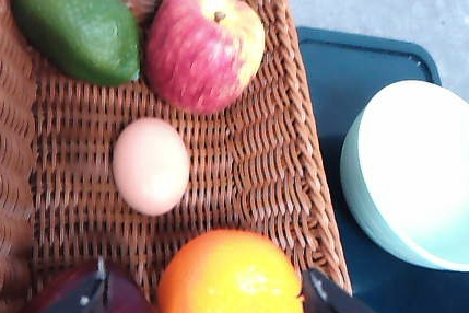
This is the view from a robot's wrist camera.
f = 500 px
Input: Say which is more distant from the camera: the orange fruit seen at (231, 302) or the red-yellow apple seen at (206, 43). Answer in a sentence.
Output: The red-yellow apple sits farther back.
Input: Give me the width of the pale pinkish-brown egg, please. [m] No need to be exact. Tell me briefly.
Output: roughly 0.04 m
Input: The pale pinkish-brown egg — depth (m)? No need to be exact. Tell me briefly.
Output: Approximately 0.28 m.
